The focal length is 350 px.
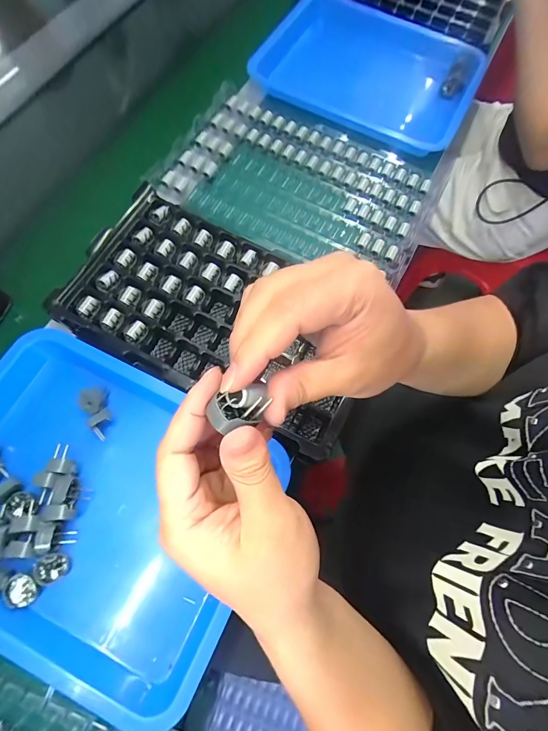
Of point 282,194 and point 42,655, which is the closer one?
point 42,655

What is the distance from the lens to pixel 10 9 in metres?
1.20

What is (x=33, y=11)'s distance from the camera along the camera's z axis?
1176 millimetres

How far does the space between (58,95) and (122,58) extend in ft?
1.43

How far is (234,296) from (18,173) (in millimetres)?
2137

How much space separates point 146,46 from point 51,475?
4.898ft

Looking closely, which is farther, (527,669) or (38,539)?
(38,539)

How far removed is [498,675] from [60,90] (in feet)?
6.85

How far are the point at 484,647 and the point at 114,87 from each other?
6.276ft

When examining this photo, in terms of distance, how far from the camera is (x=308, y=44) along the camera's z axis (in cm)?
72.4

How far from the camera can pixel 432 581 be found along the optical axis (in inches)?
9.84

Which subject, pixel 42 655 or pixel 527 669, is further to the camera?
pixel 42 655

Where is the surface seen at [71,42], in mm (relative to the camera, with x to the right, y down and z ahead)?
(-717, -1148, 1246)

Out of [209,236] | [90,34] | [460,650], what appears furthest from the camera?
[90,34]

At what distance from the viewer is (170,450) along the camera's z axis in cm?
17.6

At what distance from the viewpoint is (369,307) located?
0.584ft

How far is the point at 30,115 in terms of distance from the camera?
1.59 m

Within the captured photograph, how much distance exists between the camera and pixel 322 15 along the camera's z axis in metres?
0.62

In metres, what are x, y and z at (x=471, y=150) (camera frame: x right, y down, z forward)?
(0.469, -0.511, 0.833)

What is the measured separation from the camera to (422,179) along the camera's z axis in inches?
20.15

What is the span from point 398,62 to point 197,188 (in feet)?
1.59

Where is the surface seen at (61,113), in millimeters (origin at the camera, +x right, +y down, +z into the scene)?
(-950, -1128, 1569)

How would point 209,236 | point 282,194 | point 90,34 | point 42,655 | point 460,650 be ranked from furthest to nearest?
point 90,34, point 282,194, point 209,236, point 42,655, point 460,650
